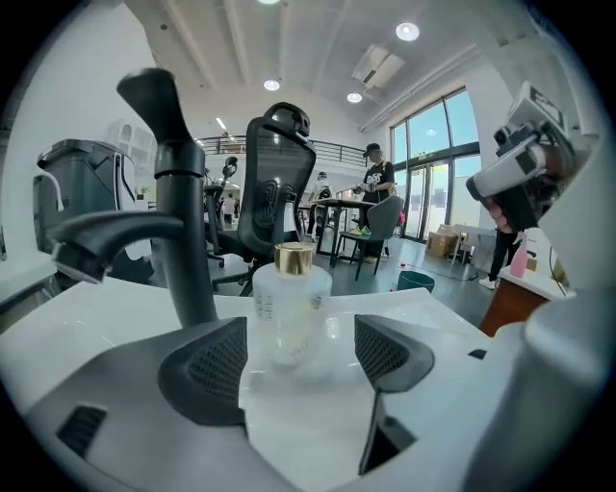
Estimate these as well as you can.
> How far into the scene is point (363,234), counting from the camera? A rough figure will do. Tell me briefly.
The photo places point (363,234) at a depth of 130 cm.
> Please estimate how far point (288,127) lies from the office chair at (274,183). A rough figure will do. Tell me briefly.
Straight-line distance, point (288,127) to the office chair at (274,183): 28 cm.
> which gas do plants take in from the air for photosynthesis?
carbon dioxide
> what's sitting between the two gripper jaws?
a clear bottle with a gold cap
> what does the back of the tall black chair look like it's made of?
mesh
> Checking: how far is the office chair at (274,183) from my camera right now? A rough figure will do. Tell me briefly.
The depth of the office chair at (274,183) is 71 cm.
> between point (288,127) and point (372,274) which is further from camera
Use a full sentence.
Of the pair point (288,127) and point (372,274), the one farther out is point (372,274).
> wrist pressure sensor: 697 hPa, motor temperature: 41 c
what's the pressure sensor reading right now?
the wrist pressure sensor reads 697 hPa.
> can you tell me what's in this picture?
a fisheye view from a gripper reaching toward a bottle on a white surface with a black faucet, with chairs, people and big windows in the room behind.
